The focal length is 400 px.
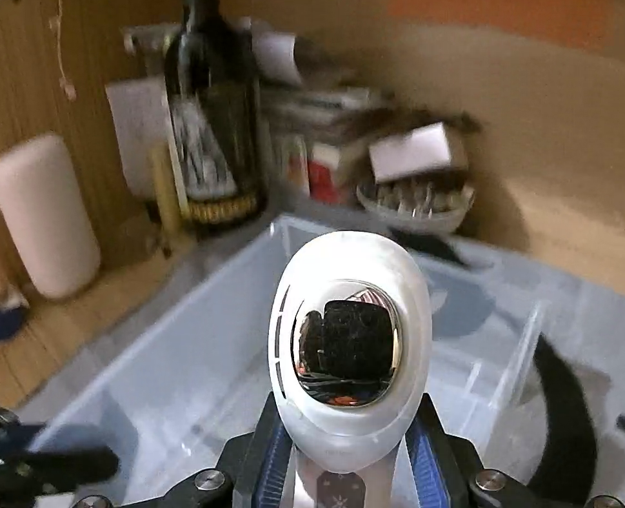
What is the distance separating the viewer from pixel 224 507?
0.07 meters

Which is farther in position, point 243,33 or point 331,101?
point 331,101

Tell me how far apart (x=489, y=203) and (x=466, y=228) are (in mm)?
41

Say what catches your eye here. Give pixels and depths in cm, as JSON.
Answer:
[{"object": "bin", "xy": [202, 372], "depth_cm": 21.3}]

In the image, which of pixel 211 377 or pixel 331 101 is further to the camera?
pixel 331 101

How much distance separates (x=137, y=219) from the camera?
471 millimetres

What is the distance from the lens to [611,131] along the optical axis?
0.27 metres

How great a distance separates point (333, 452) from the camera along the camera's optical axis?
0.317 feet

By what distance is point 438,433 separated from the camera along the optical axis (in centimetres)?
9.5

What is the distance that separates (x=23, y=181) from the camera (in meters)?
0.28

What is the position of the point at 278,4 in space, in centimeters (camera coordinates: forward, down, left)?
(40.8, -29.9, 4.6)

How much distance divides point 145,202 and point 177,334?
346mm

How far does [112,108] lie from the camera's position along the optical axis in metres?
0.40

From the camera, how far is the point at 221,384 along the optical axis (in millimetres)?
230

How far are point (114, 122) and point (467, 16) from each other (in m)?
0.39

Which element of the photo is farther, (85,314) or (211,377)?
(85,314)

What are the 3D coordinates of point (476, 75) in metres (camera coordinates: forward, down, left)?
(0.326, -0.172, -0.147)

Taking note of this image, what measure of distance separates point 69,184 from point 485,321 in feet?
1.18
